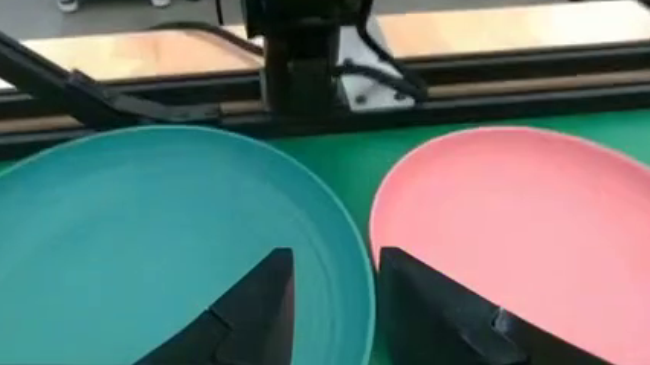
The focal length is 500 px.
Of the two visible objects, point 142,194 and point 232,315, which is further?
point 142,194

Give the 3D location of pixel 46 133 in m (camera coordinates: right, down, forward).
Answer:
(-0.193, -0.034, 0.328)

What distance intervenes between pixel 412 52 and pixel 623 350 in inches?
10.02

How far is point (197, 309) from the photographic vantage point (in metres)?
0.259

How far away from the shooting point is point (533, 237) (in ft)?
0.981

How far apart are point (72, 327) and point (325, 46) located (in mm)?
223

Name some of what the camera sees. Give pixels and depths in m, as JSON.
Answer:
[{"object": "frosted plate", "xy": [101, 240], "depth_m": 0.287}]

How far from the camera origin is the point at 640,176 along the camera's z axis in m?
0.306

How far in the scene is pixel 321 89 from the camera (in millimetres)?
340

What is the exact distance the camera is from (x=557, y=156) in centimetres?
32.2

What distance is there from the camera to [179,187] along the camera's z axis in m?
0.304

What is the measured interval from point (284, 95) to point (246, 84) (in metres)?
0.037

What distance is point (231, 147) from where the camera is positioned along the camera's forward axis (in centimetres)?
29.4

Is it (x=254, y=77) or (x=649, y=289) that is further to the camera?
(x=254, y=77)

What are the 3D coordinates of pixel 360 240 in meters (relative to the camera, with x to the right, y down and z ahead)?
(0.017, 0.029, 0.251)

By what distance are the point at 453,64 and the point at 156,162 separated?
0.753 feet

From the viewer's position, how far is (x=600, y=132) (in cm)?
36.9

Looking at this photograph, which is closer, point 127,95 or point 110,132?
point 110,132
